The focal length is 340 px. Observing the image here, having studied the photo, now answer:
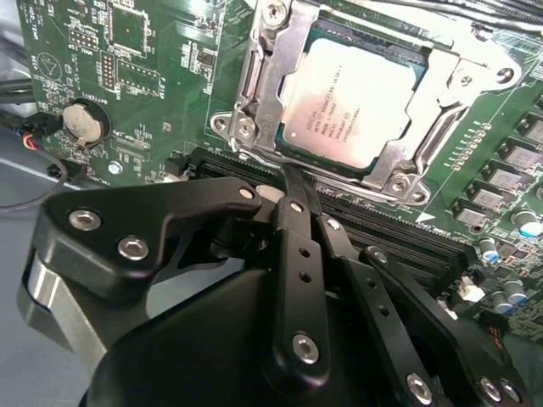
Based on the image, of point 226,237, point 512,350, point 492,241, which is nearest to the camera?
point 226,237

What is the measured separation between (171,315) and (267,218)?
56 millimetres

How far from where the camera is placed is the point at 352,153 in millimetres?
138

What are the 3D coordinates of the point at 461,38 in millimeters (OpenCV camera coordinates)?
(64, -54, 111)

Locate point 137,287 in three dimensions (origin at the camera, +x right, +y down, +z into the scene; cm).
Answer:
(-2.7, 1.8, 6.9)

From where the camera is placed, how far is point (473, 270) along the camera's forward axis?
151mm

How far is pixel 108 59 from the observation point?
147 mm

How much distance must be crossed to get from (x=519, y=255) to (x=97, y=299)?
17.7 cm

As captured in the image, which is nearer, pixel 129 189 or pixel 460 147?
pixel 129 189

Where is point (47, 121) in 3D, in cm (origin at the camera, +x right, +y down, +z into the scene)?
(-11.3, -4.0, 16.8)

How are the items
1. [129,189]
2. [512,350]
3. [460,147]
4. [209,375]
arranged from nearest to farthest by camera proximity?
[209,375]
[129,189]
[460,147]
[512,350]

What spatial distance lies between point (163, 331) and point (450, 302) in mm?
151

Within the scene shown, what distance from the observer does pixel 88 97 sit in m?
0.161

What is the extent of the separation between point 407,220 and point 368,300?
0.086 meters

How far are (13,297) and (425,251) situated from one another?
0.185 m

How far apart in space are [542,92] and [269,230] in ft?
0.352

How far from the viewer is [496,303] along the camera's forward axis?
17.0 centimetres

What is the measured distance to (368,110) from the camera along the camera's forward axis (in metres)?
0.126

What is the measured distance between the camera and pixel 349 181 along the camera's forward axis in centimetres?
15.2

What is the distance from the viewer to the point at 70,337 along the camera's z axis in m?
0.068

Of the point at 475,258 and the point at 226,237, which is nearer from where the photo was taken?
the point at 226,237

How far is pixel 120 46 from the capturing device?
0.467 feet
